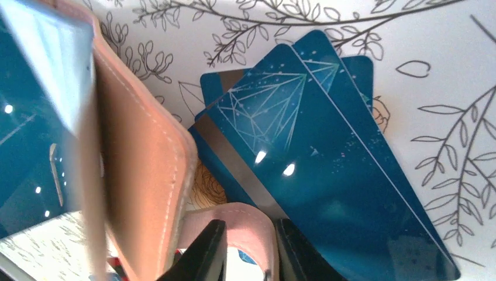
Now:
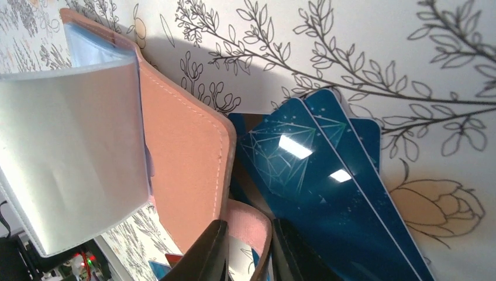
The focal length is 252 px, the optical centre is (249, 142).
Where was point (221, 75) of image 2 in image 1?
[149, 33]
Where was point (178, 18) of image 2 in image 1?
out of view
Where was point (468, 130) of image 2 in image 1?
[370, 45]
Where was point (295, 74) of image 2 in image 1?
[223, 19]
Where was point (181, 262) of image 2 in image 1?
on the gripper
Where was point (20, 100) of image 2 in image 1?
out of view
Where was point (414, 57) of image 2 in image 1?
out of view
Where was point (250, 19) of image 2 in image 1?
out of view
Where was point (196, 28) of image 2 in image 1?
out of view
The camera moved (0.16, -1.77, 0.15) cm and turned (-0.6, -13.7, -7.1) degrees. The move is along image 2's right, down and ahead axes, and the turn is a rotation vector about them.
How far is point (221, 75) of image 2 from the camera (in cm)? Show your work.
In image 1: (149, 33)
Lens distortion: small
Corrected for the turn = (149, 33) rotated by (0.6, 13.7, 7.1) degrees = (227, 29)
Parallax in y = 29 - 75 = -46 px
Pixels from centre = 29 - 142 = -113 px
Depth = (focal length * move down - pixels from centre * move ahead) / parallax = (252 * (-1.77) - (-113) * 0.15) / (-46) = (-446.04 - (-16.95)) / (-46) = -429.09 / (-46) = 9.3 cm
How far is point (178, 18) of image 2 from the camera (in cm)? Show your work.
In image 1: out of view, so can't triangulate
Depth by eye: about 9.6 cm
